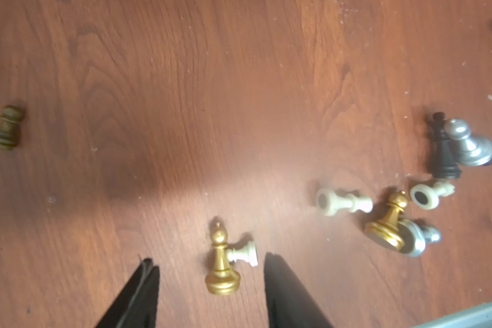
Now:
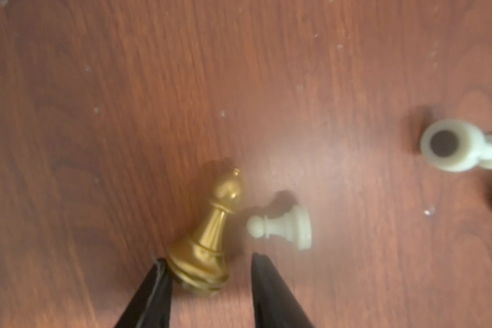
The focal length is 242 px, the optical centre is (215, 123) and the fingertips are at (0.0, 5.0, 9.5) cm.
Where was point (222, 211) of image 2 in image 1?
[220, 248]
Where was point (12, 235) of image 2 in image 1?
[93, 271]
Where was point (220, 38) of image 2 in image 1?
[202, 156]
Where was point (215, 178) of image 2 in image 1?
[204, 228]
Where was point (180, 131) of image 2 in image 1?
[184, 204]
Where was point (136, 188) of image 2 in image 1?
[161, 238]
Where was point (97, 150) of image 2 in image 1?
[140, 219]
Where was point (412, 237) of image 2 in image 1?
[322, 255]
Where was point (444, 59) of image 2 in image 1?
[320, 155]
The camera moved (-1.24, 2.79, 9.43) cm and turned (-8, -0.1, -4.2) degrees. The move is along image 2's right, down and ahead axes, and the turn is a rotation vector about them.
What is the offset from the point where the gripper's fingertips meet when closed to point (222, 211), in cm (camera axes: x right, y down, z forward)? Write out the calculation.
Same point in image 1: (220, 248)
Lens distortion: small, but non-square pixels can throw off triangulation
Depth: about 9.8 cm
Right of the camera: about 0.3 cm
Down from the camera: about 3.3 cm
From the fingertips = (right, down, depth) - fingertips = (0.3, 3.3, 9.8) - (0.0, 5.0, 9.5) = (0.3, -1.7, 0.3) cm
If I closed now, would that point be between the fingertips? maybe
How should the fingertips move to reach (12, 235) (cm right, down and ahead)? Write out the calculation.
Same point in image 1: (93, 271)
Lens distortion: small
With the camera's turn undone = (93, 271) rotated by (8, 0.1, 4.2) degrees = (93, 220)
Shift in x = 93 - 12 = 81 px
Pixels from centre = 93 - 215 = -122 px
Depth = (focal length * move right - pixels from centre * move ahead) / shift = (242 * (-1.24) - (-122) * 9.43) / 81 = (-300.08 - (-1150.46)) / 81 = 850.38 / 81 = 10.5 cm
Right of the camera: about -8.8 cm
Down from the camera: about 4.6 cm
From the fingertips = (right, down, depth) - fingertips = (-8.8, 4.6, 10.5) - (0.0, 5.0, 9.5) = (-8.8, -0.4, 1.0) cm
If I closed now, would that point be between the fingertips? no
